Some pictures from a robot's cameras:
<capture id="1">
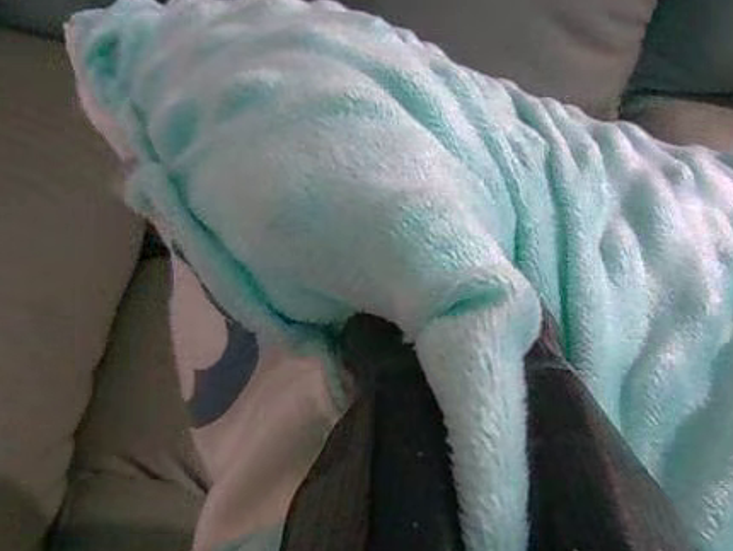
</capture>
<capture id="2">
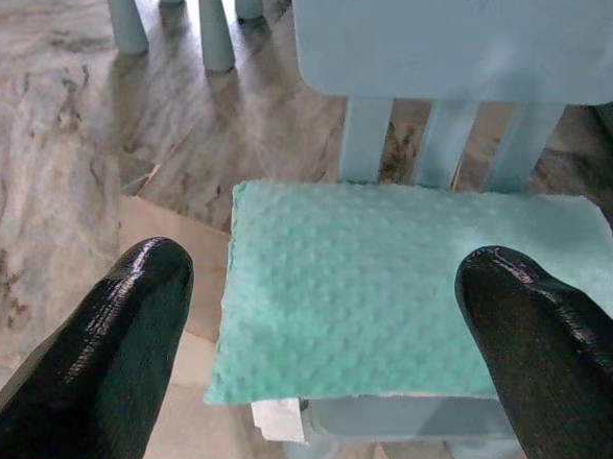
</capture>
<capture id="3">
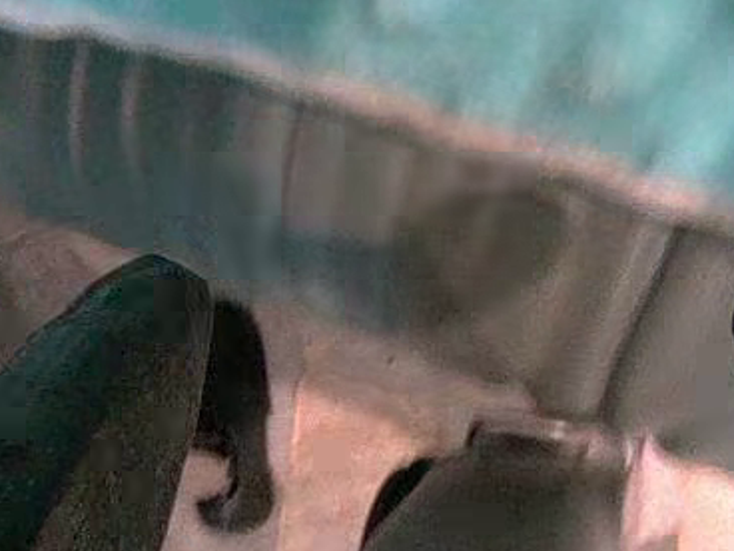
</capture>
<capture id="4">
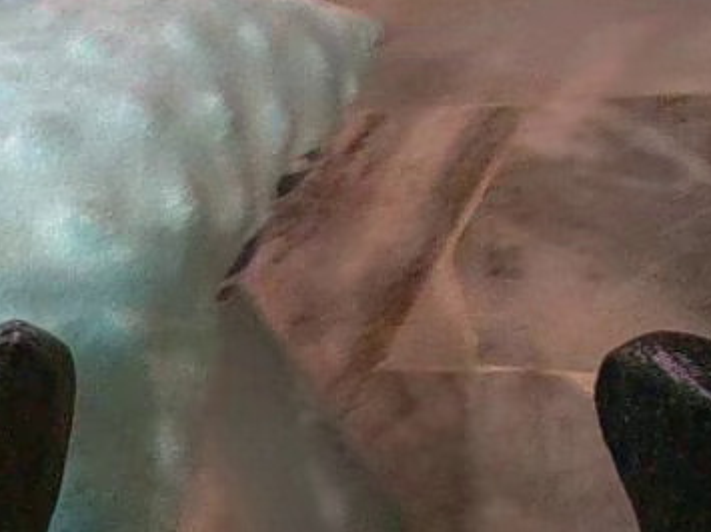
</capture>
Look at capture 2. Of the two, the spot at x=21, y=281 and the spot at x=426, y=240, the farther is the spot at x=21, y=281.
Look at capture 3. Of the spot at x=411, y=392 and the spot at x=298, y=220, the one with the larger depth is the spot at x=411, y=392.
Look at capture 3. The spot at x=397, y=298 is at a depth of 180 mm.
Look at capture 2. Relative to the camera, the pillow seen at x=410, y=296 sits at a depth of 403 mm.
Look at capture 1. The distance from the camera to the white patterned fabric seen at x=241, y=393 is 129 mm.
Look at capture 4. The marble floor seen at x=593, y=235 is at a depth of 638 mm.
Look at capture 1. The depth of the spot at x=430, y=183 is 88 mm.
